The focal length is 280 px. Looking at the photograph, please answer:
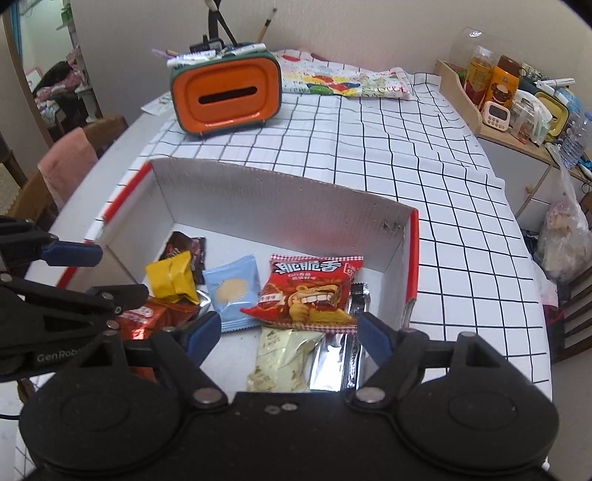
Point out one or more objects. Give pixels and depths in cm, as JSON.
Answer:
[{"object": "pale pack", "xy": [282, 361], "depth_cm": 20.8}]

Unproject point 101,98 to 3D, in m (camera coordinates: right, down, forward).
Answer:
(-0.773, -0.626, 0.797)

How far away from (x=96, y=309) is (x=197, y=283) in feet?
0.589

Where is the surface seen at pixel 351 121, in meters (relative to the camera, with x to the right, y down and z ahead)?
(0.119, -0.256, 0.489)

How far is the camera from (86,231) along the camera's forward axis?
0.343 metres

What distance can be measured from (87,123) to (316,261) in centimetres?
335.8

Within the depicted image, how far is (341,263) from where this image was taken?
26.3 cm

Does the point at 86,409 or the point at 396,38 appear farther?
the point at 396,38

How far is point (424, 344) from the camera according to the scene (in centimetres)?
8.2

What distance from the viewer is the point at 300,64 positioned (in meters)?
0.609

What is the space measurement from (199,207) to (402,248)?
0.223 metres

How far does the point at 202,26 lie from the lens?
0.598 meters

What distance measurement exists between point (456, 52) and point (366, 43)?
10.57 inches

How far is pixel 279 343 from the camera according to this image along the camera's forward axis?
0.719ft

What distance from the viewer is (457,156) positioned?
447 millimetres

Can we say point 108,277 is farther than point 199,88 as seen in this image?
No

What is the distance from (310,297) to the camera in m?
0.215

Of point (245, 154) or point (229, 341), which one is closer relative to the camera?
point (229, 341)
